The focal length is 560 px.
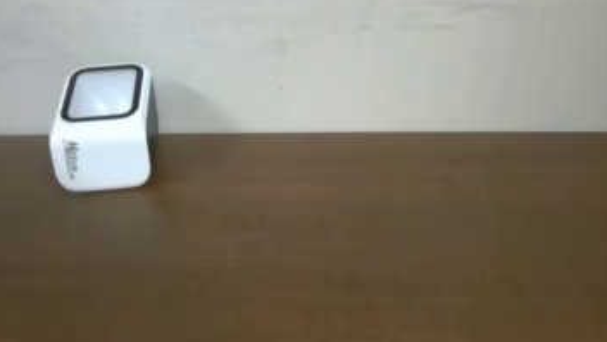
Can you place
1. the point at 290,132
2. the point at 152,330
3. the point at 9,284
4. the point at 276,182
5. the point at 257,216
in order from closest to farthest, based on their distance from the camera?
the point at 152,330 → the point at 9,284 → the point at 257,216 → the point at 276,182 → the point at 290,132

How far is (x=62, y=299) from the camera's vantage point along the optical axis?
1.275 feet

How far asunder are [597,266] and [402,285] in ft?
0.466

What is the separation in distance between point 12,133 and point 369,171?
0.440m

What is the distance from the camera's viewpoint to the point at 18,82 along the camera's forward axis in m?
0.643

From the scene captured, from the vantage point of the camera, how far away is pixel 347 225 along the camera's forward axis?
46.2cm

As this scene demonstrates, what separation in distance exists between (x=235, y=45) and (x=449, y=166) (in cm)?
25.5

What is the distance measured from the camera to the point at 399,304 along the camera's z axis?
0.371 m

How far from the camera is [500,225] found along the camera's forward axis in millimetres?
450

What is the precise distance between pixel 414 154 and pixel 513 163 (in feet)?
0.311

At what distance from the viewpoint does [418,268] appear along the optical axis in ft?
1.329

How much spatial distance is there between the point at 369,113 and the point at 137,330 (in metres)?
0.359

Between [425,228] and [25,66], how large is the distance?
0.482 m

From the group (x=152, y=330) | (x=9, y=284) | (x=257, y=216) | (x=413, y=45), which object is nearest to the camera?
(x=152, y=330)

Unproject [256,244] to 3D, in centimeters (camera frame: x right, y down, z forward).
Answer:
(-3.8, 5.8, 44.1)

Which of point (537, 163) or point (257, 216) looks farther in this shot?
point (537, 163)

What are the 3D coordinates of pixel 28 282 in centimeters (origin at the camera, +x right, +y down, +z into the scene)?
(-20.5, 8.3, 40.9)

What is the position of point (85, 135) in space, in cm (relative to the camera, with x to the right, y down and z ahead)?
(-20.0, -3.2, 50.9)

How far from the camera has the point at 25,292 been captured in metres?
0.399

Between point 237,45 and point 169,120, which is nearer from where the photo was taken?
point 237,45

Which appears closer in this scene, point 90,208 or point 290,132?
point 90,208

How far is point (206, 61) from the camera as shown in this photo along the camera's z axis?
60.9 centimetres

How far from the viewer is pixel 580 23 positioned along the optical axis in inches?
21.81
